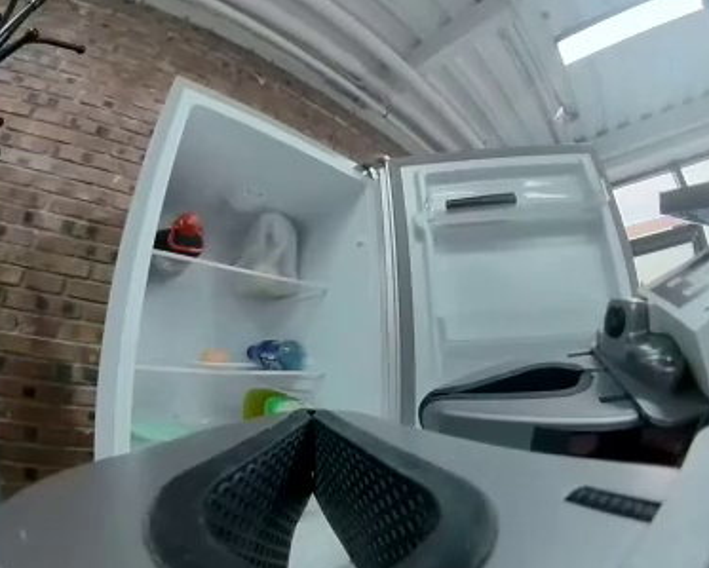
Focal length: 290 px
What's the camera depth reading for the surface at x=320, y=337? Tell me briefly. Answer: Its depth is about 68.1 centimeters.
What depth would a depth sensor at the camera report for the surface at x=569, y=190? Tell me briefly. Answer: It's about 48.8 centimeters away.
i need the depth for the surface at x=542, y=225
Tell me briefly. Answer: Maybe 49.1 centimeters.
